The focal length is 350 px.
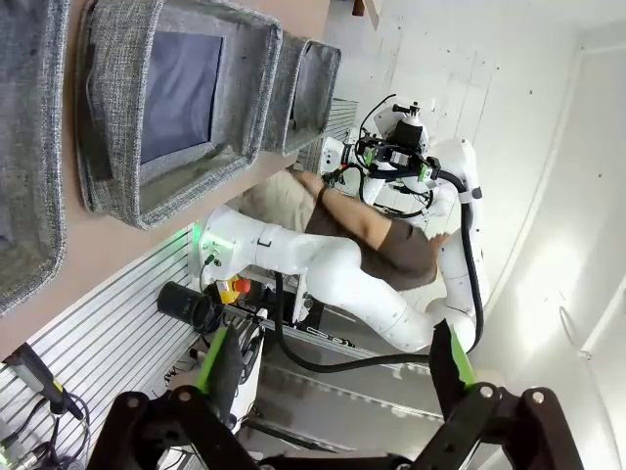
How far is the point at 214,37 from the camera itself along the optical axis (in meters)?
0.412

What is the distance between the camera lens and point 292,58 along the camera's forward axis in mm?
529

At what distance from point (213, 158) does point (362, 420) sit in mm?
3206

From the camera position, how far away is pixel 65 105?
0.797ft

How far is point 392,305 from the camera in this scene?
2.604ft

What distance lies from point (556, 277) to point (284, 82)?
284.4cm

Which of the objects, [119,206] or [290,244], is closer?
[119,206]

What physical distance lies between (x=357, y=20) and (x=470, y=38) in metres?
1.130

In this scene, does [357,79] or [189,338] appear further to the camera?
[357,79]

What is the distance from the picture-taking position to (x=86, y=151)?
269 mm

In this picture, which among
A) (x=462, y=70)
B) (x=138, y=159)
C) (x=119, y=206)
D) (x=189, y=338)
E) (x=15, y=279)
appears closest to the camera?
(x=15, y=279)

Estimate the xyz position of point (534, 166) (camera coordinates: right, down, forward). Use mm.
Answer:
(2230, -757, 3114)

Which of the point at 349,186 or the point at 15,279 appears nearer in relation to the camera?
the point at 15,279

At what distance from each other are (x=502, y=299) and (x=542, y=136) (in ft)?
5.994

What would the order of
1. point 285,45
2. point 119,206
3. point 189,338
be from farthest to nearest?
point 189,338 > point 285,45 > point 119,206

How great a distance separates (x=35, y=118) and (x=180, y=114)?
0.834 feet

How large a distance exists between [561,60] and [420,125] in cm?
334.4

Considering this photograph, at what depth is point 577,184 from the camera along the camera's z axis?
7.836ft

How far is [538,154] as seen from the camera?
10.024ft

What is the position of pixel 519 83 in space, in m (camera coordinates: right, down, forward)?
(1.986, -1.538, 2.840)

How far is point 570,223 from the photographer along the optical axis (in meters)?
2.407

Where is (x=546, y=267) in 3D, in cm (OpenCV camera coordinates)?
(204.3, 24.1, 270.2)

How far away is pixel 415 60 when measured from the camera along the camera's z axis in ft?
10.003
